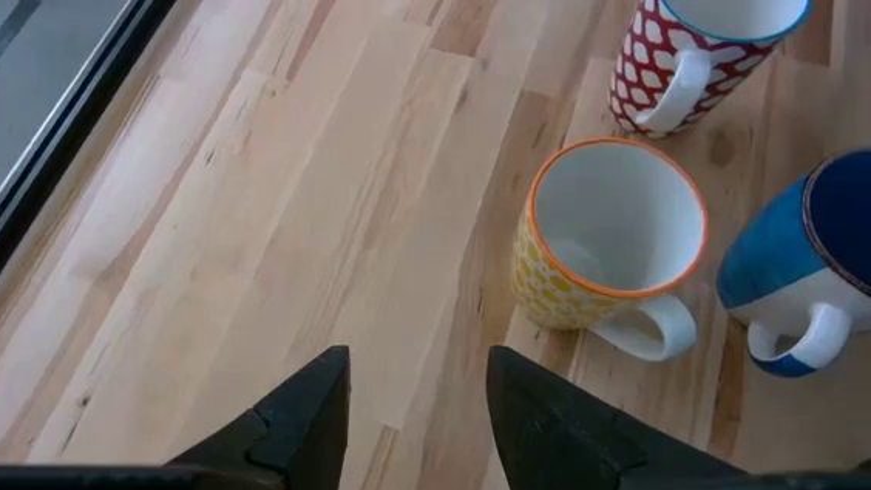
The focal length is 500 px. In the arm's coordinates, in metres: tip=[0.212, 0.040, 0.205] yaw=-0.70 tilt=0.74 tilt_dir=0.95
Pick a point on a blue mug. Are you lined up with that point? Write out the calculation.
Blue mug: pixel (794, 280)
Going straight down, the gripper lands at: (424, 446)
Gap right in the picture ≈ 0.193 m
Gap up in the picture ≈ 0.074 m
Picture right, in the arm's axes = (cos(yaw), sin(yaw)) = (cos(-0.70), sin(-0.70)) = (0.765, -0.644)
Picture up, in the arm's axes = (-sin(yaw), cos(yaw)) = (0.644, 0.765)
Move = gap right × picture right + gap up × picture up = 0.193 × (0.765, -0.644) + 0.074 × (0.644, 0.765) = (0.195, -0.068) m
New position = tip + move = (0.212, 0.040) + (0.195, -0.068) = (0.407, -0.028) m
Distance to move = √(0.195² + (-0.068)²) = 0.207 m
Lined up (within 0.02 m)? 0.207 ≥ 0.02, so no
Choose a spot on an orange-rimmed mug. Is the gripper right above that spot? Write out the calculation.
Orange-rimmed mug: pixel (612, 229)
Going straight down, the gripper lands at: (424, 446)
Gap right in the picture ≈ 0.119 m
Gap up in the picture ≈ 0.121 m
Picture right, in the arm's axes = (cos(yaw), sin(yaw)) = (cos(-0.70), sin(-0.70)) = (0.765, -0.644)
Picture up, in the arm's axes = (-sin(yaw), cos(yaw)) = (0.644, 0.765)
Move = gap right × picture right + gap up × picture up = 0.119 × (0.765, -0.644) + 0.121 × (0.644, 0.765) = (0.169, 0.016) m
New position = tip + move = (0.212, 0.040) + (0.169, 0.016) = (0.381, 0.056) m
Distance to move = √(0.169² + 0.016²) = 0.170 m
Lined up (within 0.02 m)? 0.170 ≥ 0.02, so no
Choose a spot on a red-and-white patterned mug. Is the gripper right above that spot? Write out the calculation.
Red-and-white patterned mug: pixel (697, 40)
Going straight down, the gripper lands at: (424, 446)
Gap right in the picture ≈ 0.158 m
Gap up in the picture ≈ 0.204 m
Picture right, in the arm's axes = (cos(yaw), sin(yaw)) = (cos(-0.70), sin(-0.70)) = (0.765, -0.644)
Picture up, in the arm's axes = (-sin(yaw), cos(yaw)) = (0.644, 0.765)
Move = gap right × picture right + gap up × picture up = 0.158 × (0.765, -0.644) + 0.204 × (0.644, 0.765) = (0.252, 0.054) m
New position = tip + move = (0.212, 0.040) + (0.252, 0.054) = (0.464, 0.094) m
Distance to move = √(0.252² + 0.054²) = 0.258 m
Lined up (within 0.02 m)? 0.258 ≥ 0.02, so no
